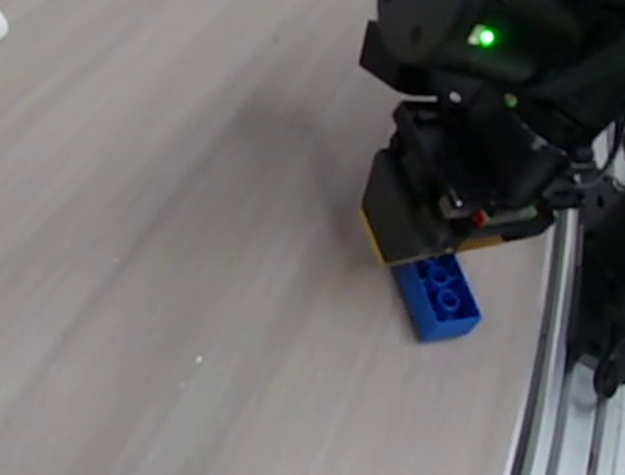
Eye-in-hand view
Please determine how far apart the surface at <548, 221> and the surface at <42, 310> are.
(A) 847 mm
(B) 145 mm
(C) 471 mm
(D) 262 mm
D
Please determine how far apart the surface at <226, 463> and the surface at <335, 328> are.
(A) 189 mm
(B) 97 mm
(C) 366 mm
(D) 711 mm
B
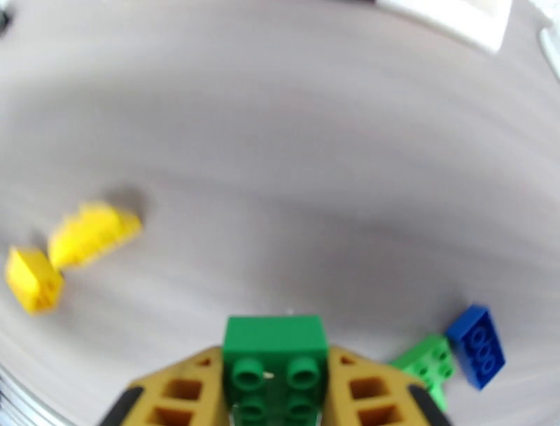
Please determine how far apart the surface at <202, 366> and the surface at <469, 139> are.
(A) 61 mm
(B) 117 mm
(C) 223 mm
C
Please determine how far apart the surface at <483, 94> and the surface at <206, 223> are.
(A) 501 mm
(B) 121 mm
(C) 246 mm
C
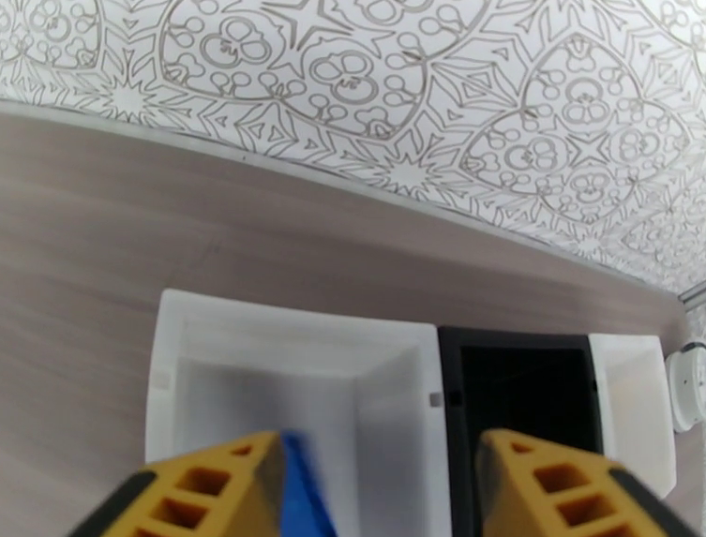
Please determine how far apart the surface at <667, 417> and the surface at <206, 377> are.
(A) 347 mm
(B) 209 mm
(C) 575 mm
(D) 126 mm
A
Please determine how far apart the surface at <659, 258> and the surface at <331, 270> are.
(A) 218 mm
(B) 456 mm
B
